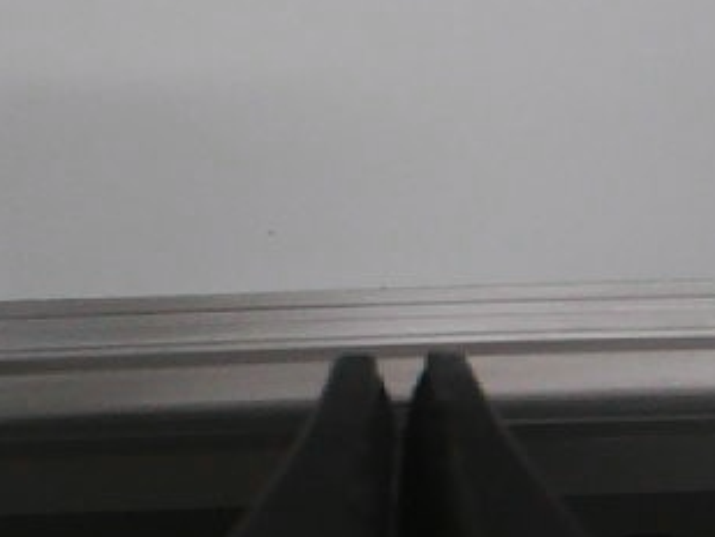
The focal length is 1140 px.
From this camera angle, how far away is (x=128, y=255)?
0.628ft

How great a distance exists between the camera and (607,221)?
0.615ft

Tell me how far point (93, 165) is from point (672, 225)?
9.6 cm

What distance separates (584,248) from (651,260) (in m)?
0.011

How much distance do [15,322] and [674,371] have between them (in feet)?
0.346

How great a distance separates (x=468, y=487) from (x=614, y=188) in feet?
0.355

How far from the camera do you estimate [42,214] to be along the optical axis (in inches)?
7.55

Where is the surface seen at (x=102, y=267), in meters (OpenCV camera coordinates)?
(-0.042, 0.000, 0.191)

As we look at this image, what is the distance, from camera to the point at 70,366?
0.187 metres

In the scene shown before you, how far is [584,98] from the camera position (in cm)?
18.8

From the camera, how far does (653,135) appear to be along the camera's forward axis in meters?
0.187

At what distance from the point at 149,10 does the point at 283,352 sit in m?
0.062

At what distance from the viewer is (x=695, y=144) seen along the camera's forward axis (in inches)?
7.36

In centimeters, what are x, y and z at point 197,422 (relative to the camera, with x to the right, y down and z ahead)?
(-2.5, 2.3, 18.3)

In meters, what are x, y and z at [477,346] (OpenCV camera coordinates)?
(0.019, 0.012, 0.185)

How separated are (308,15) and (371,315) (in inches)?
2.03

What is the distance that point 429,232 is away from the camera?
18.9 cm

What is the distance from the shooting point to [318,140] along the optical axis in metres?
0.190
